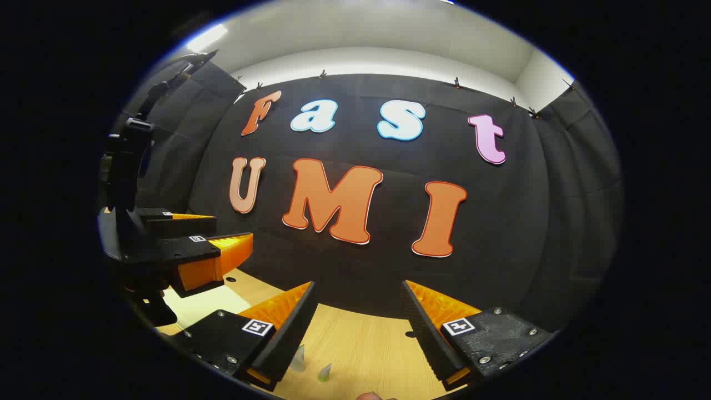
The surface at (470, 162) is how far from the camera? Roughly is fine. Say it as you would aloud.

Fifty-seven centimetres.

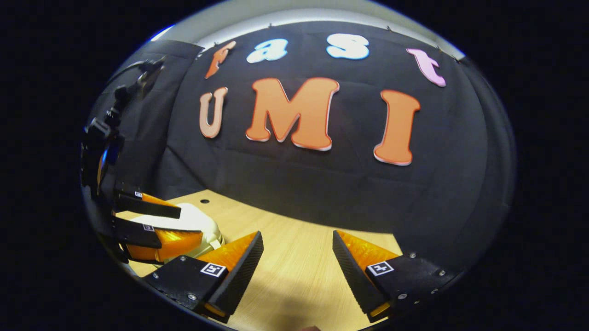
The surface at (265, 260) is how far from the camera? Roughly is fine. Say it as you would aloud.

Thirty-eight centimetres.

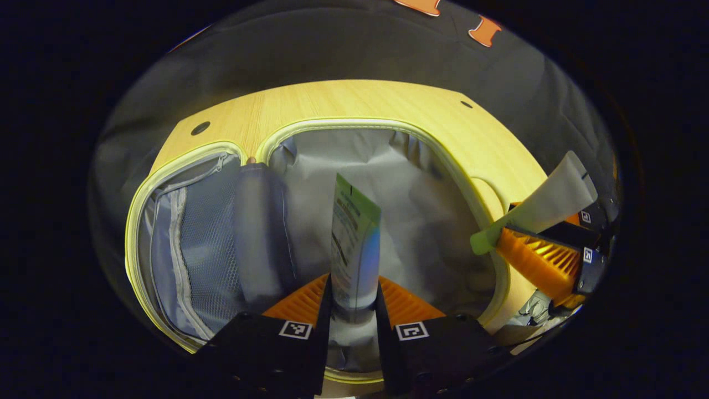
The surface at (302, 239) is how far from the camera? Roughly is fine. Say it as you would aloud.

Eighteen centimetres.

